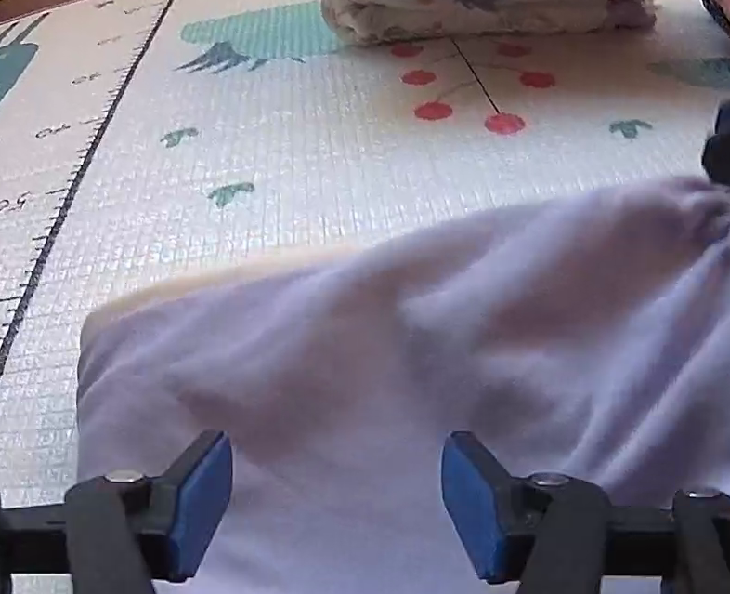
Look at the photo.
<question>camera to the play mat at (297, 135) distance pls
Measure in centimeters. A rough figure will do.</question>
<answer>~39 centimeters</answer>
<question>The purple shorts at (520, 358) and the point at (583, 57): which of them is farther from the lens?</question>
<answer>the point at (583, 57)</answer>
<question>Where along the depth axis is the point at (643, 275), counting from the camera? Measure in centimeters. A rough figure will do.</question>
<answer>~20 centimeters</answer>
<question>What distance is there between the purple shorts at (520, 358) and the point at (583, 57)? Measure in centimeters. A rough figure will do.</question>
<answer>~32 centimeters</answer>
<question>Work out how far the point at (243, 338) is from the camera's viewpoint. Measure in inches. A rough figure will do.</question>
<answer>~8 inches</answer>
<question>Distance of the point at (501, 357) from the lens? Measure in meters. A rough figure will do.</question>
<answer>~0.19 meters</answer>
